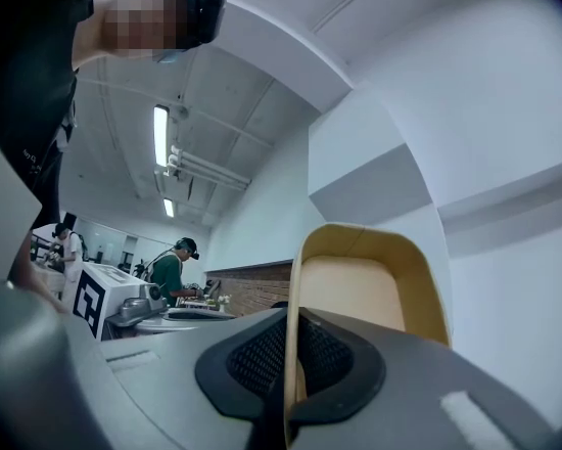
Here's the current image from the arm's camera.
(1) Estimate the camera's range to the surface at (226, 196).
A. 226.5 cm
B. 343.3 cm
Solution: B.
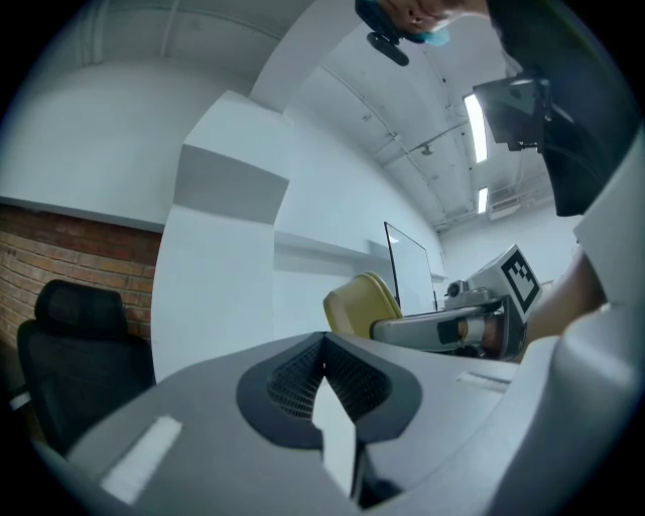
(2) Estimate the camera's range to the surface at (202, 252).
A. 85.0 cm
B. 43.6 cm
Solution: B.
